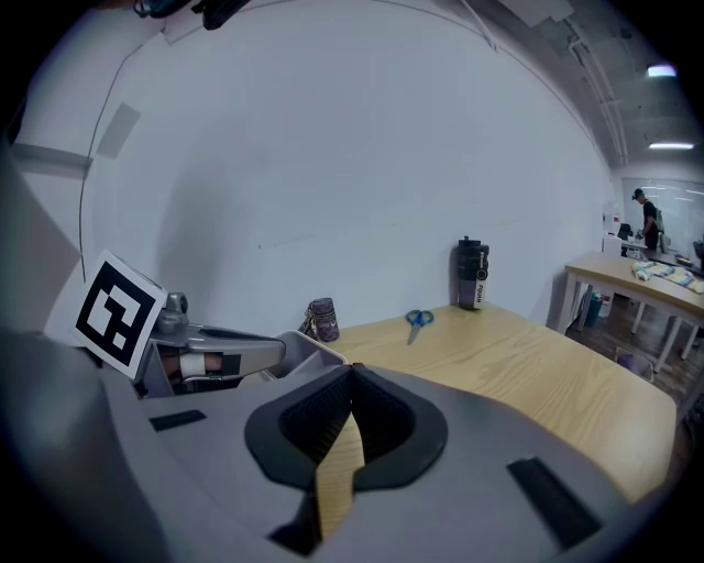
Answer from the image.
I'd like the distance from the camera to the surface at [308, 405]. 2.5 inches.
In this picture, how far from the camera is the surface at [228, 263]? 13.8 inches.
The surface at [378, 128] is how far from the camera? 12.9 inches.
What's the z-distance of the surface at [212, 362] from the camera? 4.0 inches.
